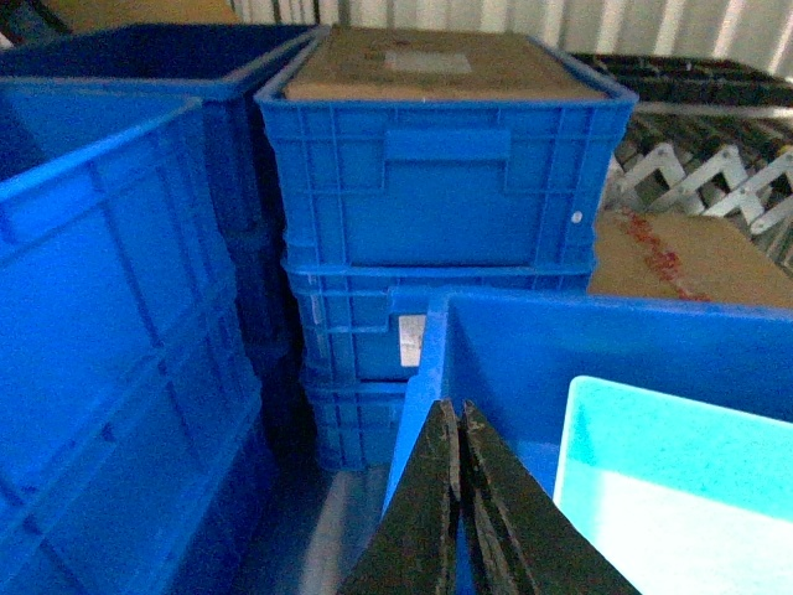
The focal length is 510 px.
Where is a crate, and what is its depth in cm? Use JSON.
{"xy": [392, 182], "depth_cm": 45.1}
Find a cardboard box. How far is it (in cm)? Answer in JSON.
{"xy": [359, 62], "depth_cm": 54.8}
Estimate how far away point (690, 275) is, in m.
0.769
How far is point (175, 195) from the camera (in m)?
0.389
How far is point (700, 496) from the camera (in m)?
0.445
